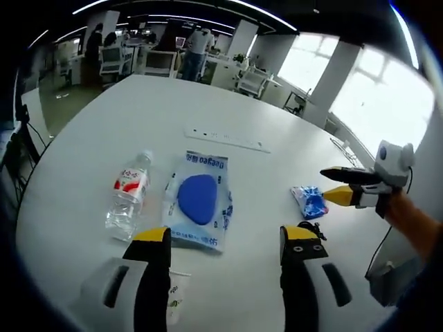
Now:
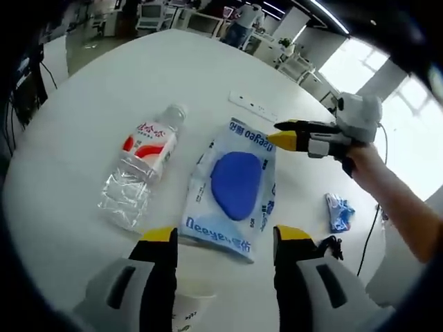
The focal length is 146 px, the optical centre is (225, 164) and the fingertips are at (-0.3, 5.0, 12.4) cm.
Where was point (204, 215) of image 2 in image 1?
[176, 224]
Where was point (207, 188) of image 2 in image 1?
[176, 205]
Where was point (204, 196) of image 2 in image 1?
[174, 211]
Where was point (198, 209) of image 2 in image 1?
[171, 220]
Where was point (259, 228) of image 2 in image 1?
[223, 227]
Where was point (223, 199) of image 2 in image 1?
[190, 211]
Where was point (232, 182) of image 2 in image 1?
[193, 198]
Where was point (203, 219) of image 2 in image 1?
[176, 226]
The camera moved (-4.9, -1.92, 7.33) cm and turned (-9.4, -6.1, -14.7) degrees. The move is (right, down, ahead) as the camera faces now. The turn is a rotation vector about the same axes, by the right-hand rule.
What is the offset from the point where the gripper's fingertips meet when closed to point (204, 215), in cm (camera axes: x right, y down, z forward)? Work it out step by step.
In image 1: (176, 224)
Lens distortion: too large to triangulate
Depth by eye ≈ 16.1 cm
Right of the camera ≈ -2.5 cm
Down from the camera ≈ 6.0 cm
Offset = (right, down, depth) − fingertips = (-2.5, 6.0, 16.1) − (-0.3, 5.0, 12.4) = (-2.2, 1.0, 3.7) cm
Between the fingers? no
